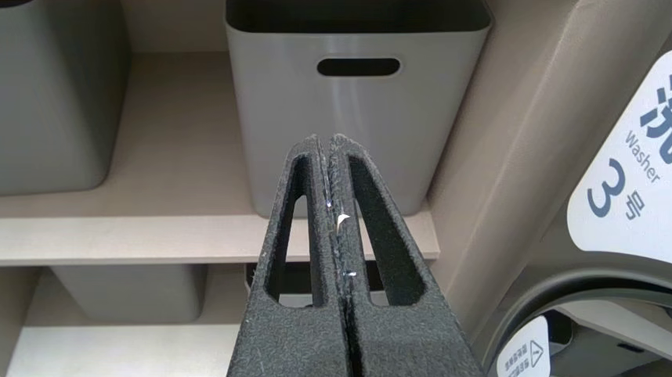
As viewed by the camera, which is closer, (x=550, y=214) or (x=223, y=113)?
(x=550, y=214)

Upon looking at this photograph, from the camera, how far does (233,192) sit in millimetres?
720

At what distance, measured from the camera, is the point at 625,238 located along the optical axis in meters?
0.331

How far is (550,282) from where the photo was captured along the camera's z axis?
42.6 centimetres

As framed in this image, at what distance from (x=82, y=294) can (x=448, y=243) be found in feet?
2.125

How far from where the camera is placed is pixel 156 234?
2.184ft

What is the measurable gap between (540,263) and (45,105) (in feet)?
1.758

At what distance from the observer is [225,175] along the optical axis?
736mm

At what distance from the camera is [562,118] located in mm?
440

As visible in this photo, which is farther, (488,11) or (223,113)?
(223,113)

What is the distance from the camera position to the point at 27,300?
98.3 centimetres

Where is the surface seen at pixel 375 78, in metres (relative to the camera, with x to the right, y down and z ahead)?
(0.037, -0.108, 0.505)

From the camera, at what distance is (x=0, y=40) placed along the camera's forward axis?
18.98 inches

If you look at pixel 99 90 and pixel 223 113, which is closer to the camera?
pixel 99 90

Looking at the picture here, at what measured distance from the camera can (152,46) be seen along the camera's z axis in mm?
899

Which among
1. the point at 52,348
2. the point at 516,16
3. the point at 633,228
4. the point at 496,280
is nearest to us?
the point at 633,228

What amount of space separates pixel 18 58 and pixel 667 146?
56.1 centimetres

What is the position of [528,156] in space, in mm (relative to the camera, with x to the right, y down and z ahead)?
(168, -30, 474)

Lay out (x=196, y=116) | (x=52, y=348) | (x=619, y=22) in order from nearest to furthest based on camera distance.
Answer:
(x=619, y=22)
(x=196, y=116)
(x=52, y=348)

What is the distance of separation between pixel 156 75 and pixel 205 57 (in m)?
0.096

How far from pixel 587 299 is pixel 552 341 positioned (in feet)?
0.166

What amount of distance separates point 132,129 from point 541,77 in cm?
60.1

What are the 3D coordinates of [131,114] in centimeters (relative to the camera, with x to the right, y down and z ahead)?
(-33.1, -12.0, 80.1)
